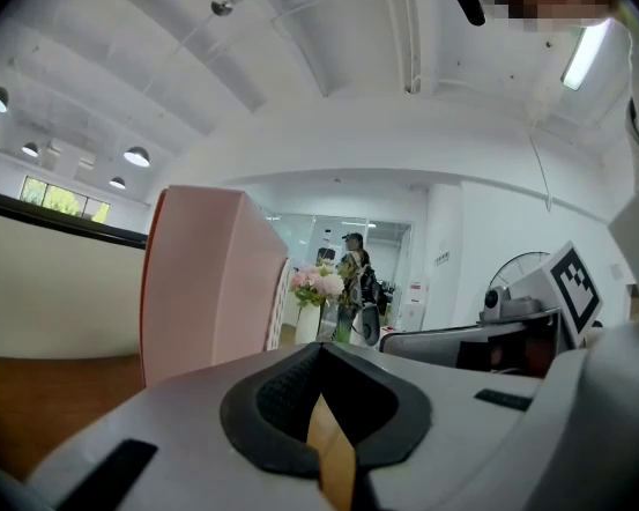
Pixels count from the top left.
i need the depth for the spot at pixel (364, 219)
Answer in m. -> 3.510 m
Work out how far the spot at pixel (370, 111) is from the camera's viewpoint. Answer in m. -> 1.726 m
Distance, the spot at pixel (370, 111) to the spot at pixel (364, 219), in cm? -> 206.6 cm
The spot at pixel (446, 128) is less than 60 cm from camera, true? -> no
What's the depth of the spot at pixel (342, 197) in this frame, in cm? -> 367.8 cm
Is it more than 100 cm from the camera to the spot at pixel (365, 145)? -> yes
